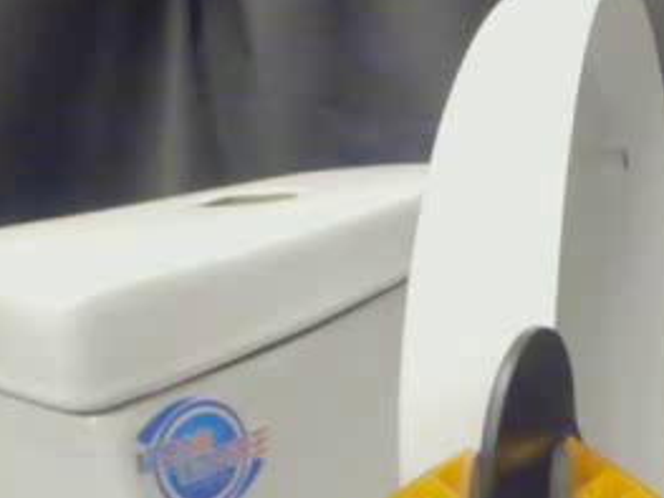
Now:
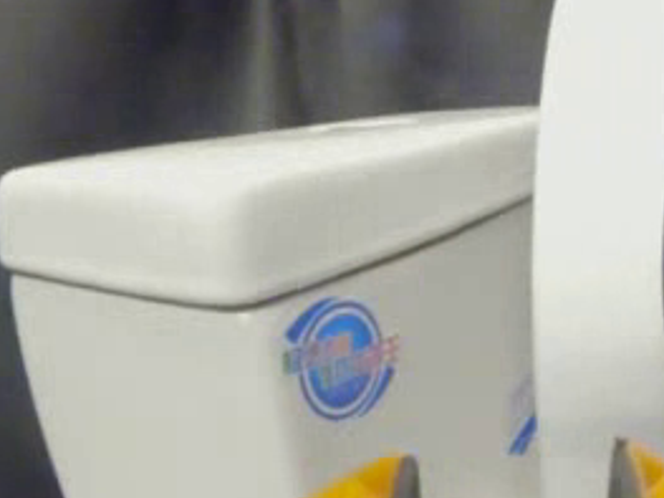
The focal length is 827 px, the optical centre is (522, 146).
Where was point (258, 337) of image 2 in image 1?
[110, 440]
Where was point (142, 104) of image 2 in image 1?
[54, 151]
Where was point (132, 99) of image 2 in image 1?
[39, 149]
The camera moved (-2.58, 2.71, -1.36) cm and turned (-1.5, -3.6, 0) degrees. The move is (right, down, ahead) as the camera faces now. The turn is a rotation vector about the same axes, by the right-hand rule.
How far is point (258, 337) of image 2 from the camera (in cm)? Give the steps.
Match in image 1: (110, 440)
Lens distortion: too large to triangulate
Estimated depth ≈ 19.5 cm
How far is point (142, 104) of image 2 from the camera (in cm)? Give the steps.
Match in image 1: (54, 151)
Lens distortion: too large to triangulate
Estimated depth ≈ 54.6 cm
